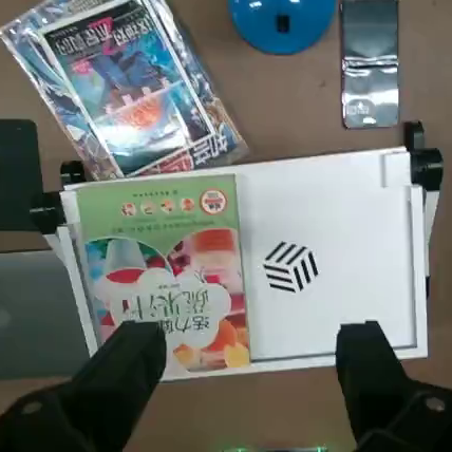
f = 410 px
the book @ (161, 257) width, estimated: 190mm
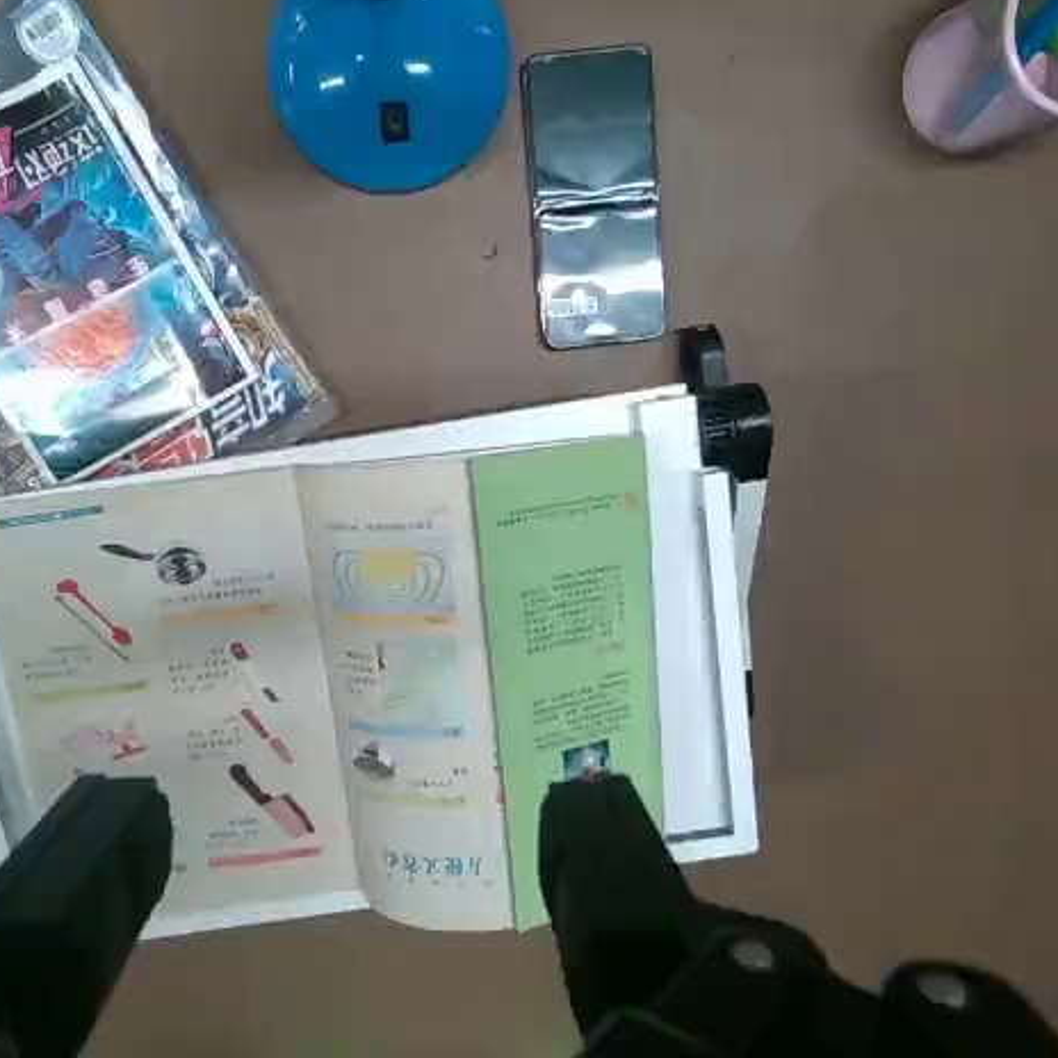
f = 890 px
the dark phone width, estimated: 74mm
